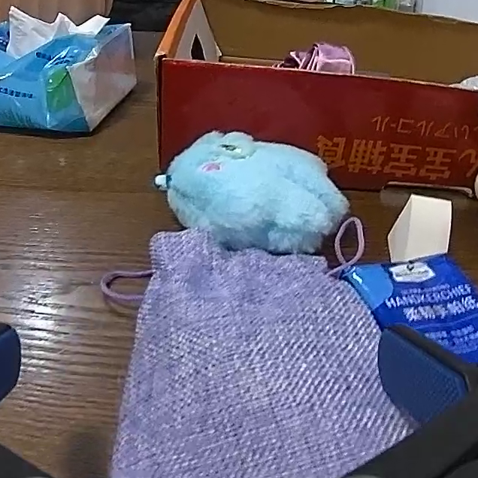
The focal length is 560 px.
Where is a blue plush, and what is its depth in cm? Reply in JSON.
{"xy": [252, 193], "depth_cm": 24.8}
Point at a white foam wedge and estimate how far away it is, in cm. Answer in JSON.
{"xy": [420, 221], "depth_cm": 23.9}
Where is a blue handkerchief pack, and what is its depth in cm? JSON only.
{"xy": [440, 308], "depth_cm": 19.5}
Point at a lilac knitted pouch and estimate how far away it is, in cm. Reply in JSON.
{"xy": [249, 366], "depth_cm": 16.9}
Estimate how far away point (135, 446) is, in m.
0.151
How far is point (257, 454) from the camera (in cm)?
14.4
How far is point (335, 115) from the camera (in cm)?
29.8
